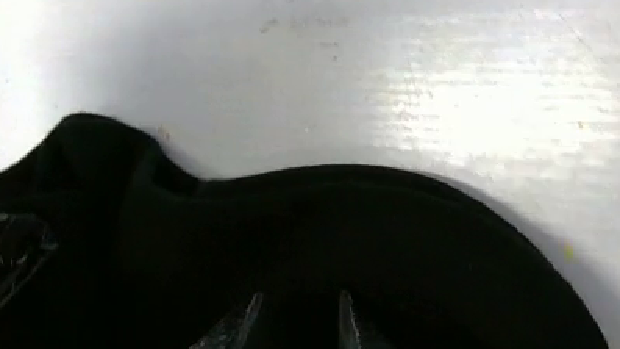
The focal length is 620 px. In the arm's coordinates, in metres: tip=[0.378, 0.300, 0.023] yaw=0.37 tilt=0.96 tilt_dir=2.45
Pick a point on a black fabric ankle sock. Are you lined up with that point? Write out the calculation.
Black fabric ankle sock: pixel (163, 248)
Spot straight below the gripper: (310, 310)
Gap right in the picture ≈ -0.044 m
Gap up in the picture ≈ 0.014 m
Picture right, in the arm's axes = (cos(yaw), sin(yaw)) = (cos(0.37), sin(0.37)) = (0.932, 0.362)
Picture up, in the arm's axes = (-sin(yaw), cos(yaw)) = (-0.362, 0.932)
Move = gap right × picture right + gap up × picture up = -0.044 × (0.932, 0.362) + 0.014 × (-0.362, 0.932) = (-0.046, -0.003) m
New position = tip + move = (0.378, 0.300) + (-0.046, -0.003) = (0.332, 0.297) m
Length of the move = √((-0.046)² + (-0.003)²) = 0.046 m
Lined up (within 0.02 m)? 0.046 ≥ 0.02, so no
